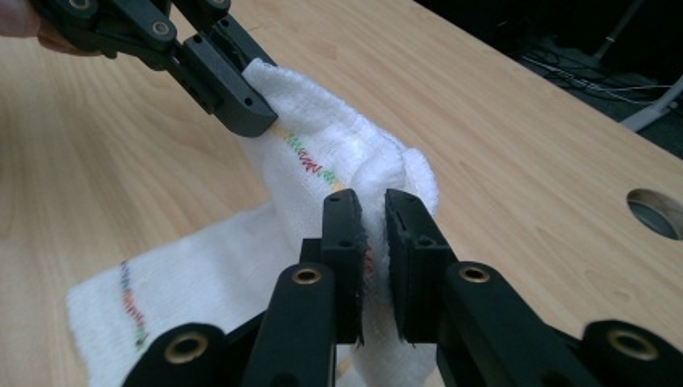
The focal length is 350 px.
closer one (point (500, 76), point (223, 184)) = Point (223, 184).
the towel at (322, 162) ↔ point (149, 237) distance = 15.6 centimeters.
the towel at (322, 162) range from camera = 11.2 centimeters.
